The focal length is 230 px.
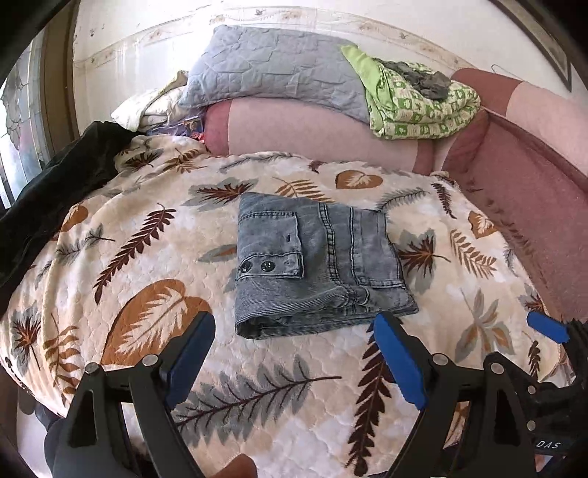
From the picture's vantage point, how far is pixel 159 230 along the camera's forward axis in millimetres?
325

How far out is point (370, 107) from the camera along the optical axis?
1.673 feet

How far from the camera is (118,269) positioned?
10.02 inches

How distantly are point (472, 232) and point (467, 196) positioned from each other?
26.8cm

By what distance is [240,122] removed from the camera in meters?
0.571

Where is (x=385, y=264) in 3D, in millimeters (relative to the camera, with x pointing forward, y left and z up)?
(285, -124, -16)

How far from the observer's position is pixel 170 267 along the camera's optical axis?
275 mm

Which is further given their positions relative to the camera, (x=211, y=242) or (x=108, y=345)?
(x=211, y=242)

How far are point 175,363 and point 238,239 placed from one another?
21.9 centimetres

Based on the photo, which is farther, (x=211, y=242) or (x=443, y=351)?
(x=211, y=242)

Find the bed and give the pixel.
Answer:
(532,191)

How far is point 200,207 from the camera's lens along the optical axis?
14.86 inches

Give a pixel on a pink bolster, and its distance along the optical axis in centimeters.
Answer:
(301,128), 58.1 centimeters

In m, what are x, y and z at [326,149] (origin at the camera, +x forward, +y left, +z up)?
(0.612, -0.100, 0.302)

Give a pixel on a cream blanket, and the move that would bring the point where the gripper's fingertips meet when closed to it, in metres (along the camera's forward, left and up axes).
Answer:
[257,386], offset (0.052, 0.032, -0.090)

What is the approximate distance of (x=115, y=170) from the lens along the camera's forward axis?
46.3 centimetres

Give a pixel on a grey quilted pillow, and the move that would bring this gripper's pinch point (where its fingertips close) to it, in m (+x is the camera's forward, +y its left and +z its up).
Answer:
[272,70], offset (0.341, 0.057, 0.534)

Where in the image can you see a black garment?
(55, 184)

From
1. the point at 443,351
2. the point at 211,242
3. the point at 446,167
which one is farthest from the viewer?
the point at 446,167

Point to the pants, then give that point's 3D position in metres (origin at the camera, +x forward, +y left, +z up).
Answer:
(315, 257), at (0.263, -0.027, -0.007)

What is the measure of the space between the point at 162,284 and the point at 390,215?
0.409 m

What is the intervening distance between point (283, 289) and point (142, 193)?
0.361m

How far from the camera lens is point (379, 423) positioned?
0.521 ft
